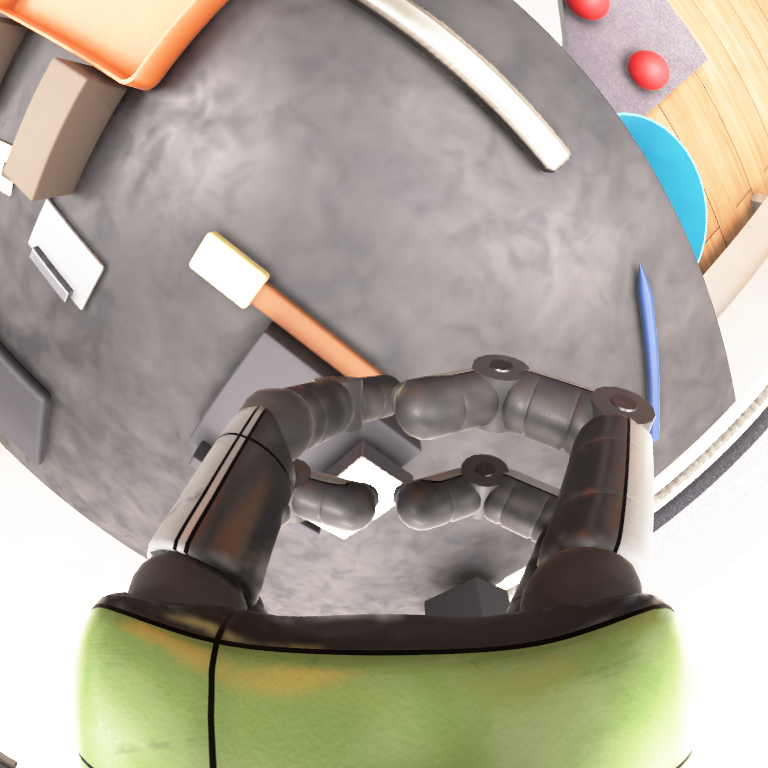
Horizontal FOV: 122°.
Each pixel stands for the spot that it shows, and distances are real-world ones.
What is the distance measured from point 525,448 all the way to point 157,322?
1.023ft

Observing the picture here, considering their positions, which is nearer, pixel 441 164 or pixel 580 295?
pixel 441 164

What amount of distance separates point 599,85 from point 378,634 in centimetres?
119.3

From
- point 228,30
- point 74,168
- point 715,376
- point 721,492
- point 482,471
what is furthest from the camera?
point 721,492

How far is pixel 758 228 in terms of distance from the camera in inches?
25.51

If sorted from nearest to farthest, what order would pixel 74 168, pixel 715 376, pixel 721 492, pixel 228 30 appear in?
1. pixel 228 30
2. pixel 74 168
3. pixel 715 376
4. pixel 721 492

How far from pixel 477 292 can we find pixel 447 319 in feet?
0.088

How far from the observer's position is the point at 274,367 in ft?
0.737

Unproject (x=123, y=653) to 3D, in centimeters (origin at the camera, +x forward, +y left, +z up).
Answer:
(2.3, 2.7, -2.8)

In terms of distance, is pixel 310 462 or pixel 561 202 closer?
pixel 561 202

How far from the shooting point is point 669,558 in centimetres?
73.4

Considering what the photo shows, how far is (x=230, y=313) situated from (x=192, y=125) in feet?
0.433

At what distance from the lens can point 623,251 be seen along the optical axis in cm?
20.5

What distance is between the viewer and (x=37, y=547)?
3.261ft

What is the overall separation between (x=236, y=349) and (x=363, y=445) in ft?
0.369

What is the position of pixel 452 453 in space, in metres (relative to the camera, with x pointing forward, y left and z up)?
(0.290, -0.056, -0.057)

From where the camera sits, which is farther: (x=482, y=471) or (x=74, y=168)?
(x=74, y=168)

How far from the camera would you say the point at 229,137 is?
0.170m

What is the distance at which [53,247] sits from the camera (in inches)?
7.31

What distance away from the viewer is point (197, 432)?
251 millimetres

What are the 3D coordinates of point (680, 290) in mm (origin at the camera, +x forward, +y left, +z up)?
(216, -239, 75)

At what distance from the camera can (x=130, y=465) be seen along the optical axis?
30.2 centimetres

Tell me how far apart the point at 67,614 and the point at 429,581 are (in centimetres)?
173.3
